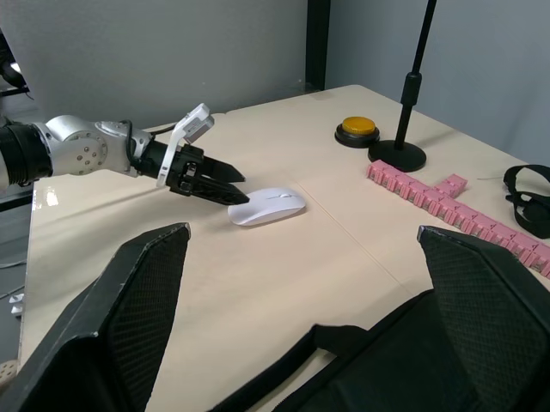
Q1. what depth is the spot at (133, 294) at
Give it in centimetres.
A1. about 6.6 centimetres

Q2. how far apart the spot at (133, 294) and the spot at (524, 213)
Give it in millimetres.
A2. about 549 millimetres

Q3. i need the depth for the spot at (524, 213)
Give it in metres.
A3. about 0.464 metres

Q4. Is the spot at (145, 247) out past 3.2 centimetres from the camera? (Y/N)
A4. Y

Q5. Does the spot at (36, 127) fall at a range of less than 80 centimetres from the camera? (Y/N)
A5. Y

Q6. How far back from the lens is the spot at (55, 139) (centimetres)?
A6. about 34.2 centimetres

